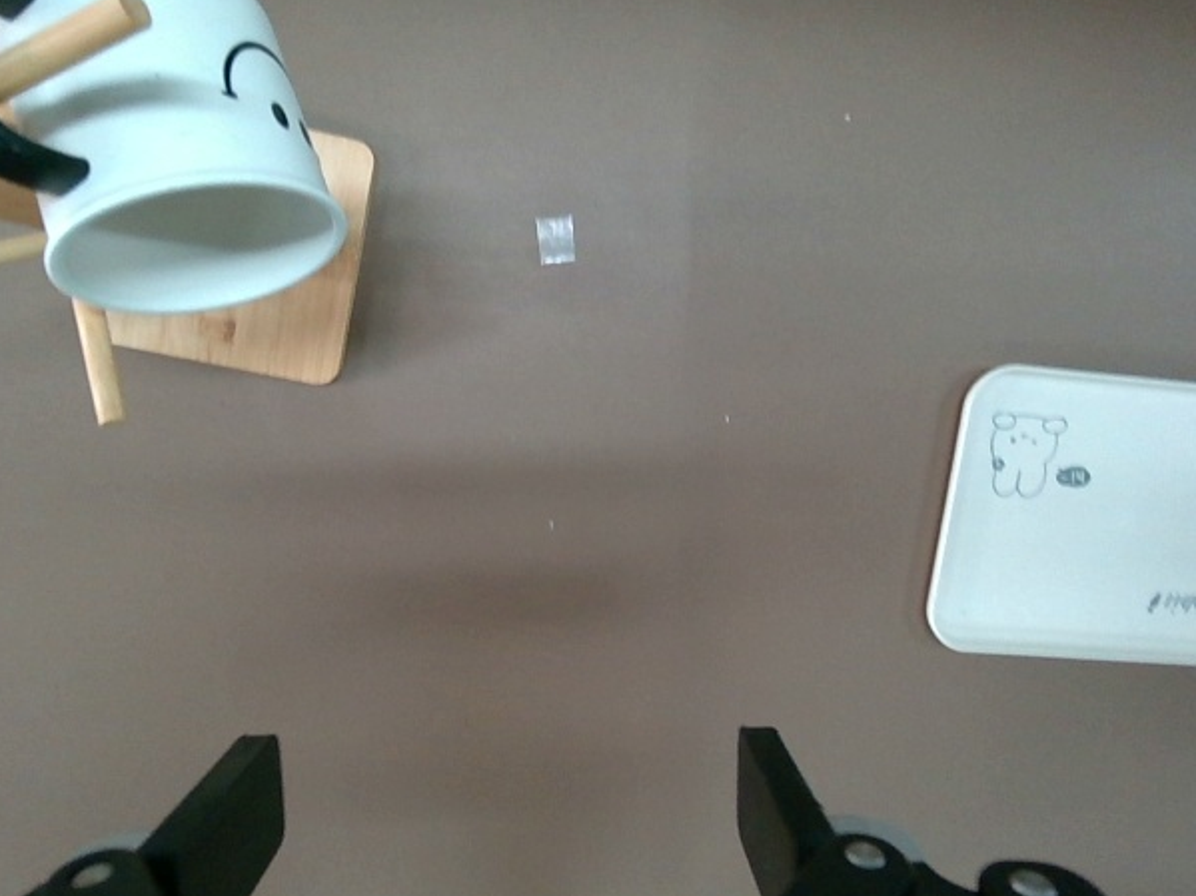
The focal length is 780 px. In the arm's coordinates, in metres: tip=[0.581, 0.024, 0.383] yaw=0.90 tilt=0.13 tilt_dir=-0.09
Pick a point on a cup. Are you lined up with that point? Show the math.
Cup: pixel (176, 150)
Spot straight below the gripper: (510, 439)
Error right in the image ≈ -0.094 m
Error up in the image ≈ 0.140 m
Image right, in the arm's axes = (cos(yaw), sin(yaw)) = (cos(0.90), sin(0.90)) = (0.622, 0.783)
Image up, in the arm's axes = (-sin(yaw), cos(yaw)) = (-0.783, 0.622)
Move = error right × image right + error up × image up = -0.094 × (0.622, 0.783) + 0.140 × (-0.783, 0.622) = (-0.168, 0.013) m
New position = tip + move = (0.581, 0.024) + (-0.168, 0.013) = (0.413, 0.037) m
Length of the move = √((-0.168)² + 0.013²) = 0.169 m
Lined up (within 0.02 m)? 0.169 ≥ 0.02, so no
